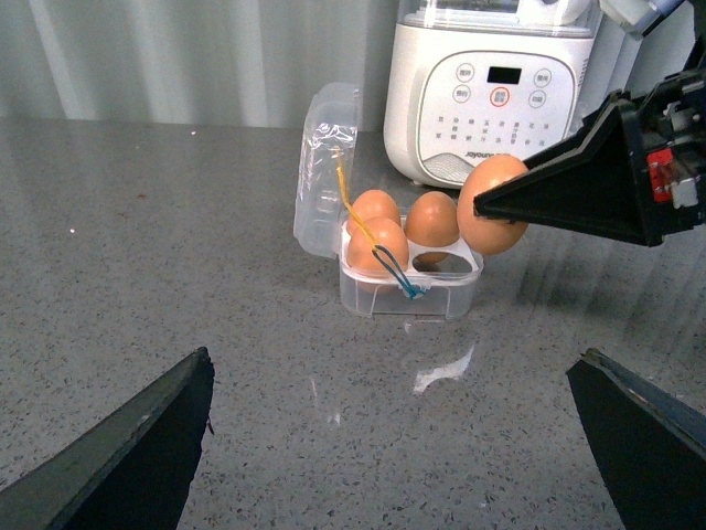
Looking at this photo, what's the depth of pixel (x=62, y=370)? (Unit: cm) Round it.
approx. 26 centimeters
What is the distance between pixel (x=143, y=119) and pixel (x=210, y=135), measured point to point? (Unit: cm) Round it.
approx. 14 centimeters
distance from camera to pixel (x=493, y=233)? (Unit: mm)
approx. 253 millimeters
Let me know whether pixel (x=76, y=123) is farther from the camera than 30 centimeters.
yes
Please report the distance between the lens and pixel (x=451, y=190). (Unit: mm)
approx. 497 millimeters
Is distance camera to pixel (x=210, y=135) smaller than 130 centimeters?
yes
